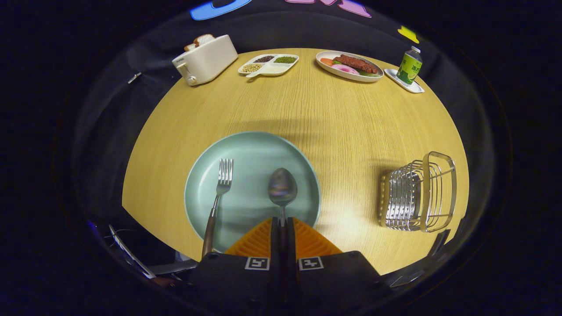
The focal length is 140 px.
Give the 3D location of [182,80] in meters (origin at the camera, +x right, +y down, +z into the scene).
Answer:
(-0.464, -0.435, 0.416)

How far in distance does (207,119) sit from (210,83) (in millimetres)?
197

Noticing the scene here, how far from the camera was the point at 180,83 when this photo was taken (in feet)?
1.32

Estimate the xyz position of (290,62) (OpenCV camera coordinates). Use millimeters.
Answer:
(16, -335, 313)

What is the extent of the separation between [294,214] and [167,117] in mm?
467

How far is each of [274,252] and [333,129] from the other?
21.9 cm

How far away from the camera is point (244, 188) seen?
8.03 inches

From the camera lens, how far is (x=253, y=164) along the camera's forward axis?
21.4 centimetres

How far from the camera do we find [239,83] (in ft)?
1.03

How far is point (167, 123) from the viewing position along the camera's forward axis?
0.978 ft

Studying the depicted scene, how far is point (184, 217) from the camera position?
19.8 centimetres

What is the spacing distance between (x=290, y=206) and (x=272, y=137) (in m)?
0.11

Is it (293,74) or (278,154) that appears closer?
(278,154)

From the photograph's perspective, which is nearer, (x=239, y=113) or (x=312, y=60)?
(x=239, y=113)

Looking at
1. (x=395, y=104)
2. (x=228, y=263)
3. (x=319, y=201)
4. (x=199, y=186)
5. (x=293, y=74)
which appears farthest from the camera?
(x=293, y=74)

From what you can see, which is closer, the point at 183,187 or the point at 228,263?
the point at 228,263

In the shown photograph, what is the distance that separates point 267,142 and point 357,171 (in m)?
0.14

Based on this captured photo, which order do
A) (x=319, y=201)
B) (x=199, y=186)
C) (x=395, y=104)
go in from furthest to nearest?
(x=395, y=104), (x=199, y=186), (x=319, y=201)

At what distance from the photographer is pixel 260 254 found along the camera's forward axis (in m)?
0.08

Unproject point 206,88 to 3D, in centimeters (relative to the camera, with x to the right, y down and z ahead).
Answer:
(-23.8, -26.1, 33.3)

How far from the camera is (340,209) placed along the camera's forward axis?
0.593 ft

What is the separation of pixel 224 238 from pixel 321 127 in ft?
0.85

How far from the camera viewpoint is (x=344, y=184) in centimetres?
19.3
